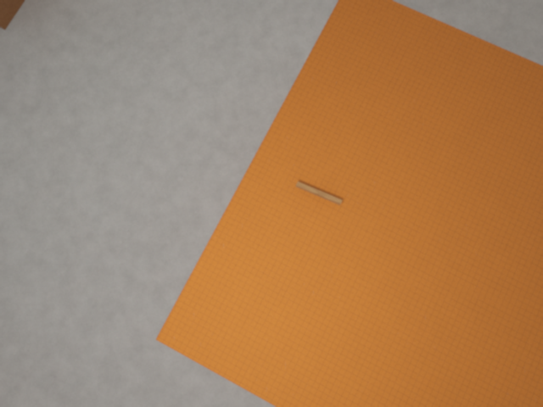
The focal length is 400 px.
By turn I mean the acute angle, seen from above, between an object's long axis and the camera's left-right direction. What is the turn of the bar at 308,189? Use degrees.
Roughly 24°

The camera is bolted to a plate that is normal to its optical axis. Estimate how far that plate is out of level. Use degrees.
Roughly 10°

